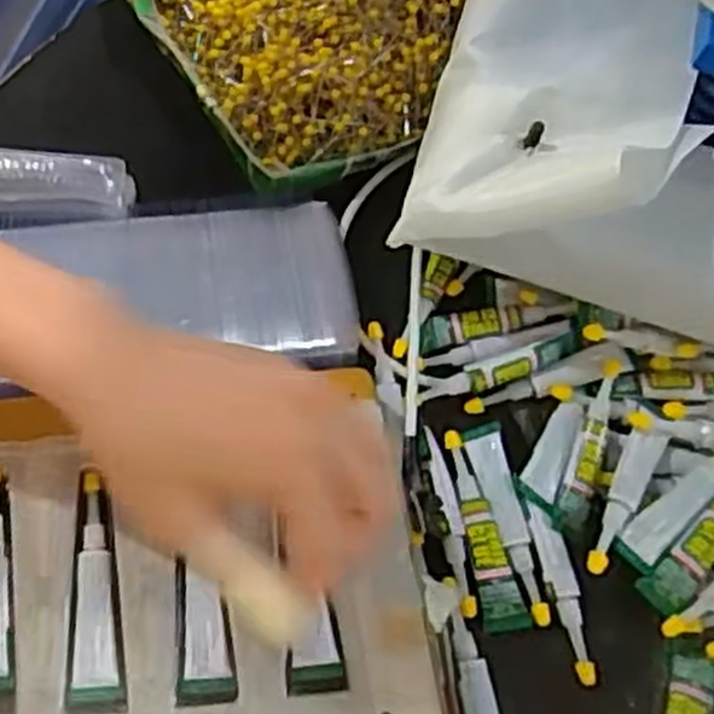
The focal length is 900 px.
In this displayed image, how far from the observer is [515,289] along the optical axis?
47.0cm

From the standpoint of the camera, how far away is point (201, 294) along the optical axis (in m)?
0.43

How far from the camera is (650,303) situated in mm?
452

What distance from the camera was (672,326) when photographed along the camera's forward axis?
45.7cm

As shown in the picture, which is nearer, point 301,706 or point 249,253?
point 301,706

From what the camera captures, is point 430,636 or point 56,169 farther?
point 56,169

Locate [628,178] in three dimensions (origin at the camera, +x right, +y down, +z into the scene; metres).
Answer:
(0.104, -0.072, 0.372)

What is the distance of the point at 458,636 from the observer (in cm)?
40.8

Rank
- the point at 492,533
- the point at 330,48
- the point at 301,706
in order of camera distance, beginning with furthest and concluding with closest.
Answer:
the point at 330,48, the point at 492,533, the point at 301,706

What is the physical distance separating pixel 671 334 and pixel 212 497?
25.0cm

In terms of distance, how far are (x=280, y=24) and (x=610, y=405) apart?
25.6cm

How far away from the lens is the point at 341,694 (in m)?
0.37

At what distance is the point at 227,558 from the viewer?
1.031 feet

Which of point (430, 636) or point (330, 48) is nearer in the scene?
point (430, 636)

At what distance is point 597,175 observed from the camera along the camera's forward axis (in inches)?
14.72

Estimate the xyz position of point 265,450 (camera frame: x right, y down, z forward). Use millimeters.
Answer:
(-31, 29, 299)

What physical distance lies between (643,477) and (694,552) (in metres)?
0.04

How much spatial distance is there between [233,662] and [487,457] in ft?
0.48

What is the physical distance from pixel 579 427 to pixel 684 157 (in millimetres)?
129

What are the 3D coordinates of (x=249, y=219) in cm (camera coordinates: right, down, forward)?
(-5.5, -7.0, 45.1)

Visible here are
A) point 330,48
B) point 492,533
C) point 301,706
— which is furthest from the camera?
point 330,48

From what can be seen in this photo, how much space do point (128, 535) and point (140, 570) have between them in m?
0.01

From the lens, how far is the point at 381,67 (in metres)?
0.49
